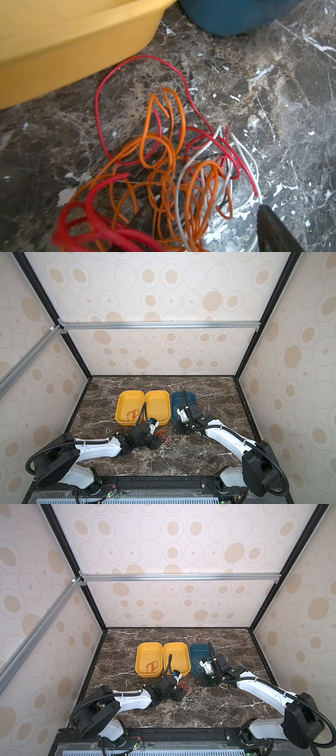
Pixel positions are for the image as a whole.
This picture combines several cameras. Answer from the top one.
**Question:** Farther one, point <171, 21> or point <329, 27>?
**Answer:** Point <329, 27>

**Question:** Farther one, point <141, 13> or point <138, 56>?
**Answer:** Point <138, 56>

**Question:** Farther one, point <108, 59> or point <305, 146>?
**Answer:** Point <305, 146>

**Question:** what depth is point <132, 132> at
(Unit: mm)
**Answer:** About 136 millimeters

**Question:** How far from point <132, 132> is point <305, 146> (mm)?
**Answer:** About 169 millimeters

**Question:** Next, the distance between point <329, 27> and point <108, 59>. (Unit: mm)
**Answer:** About 289 millimeters

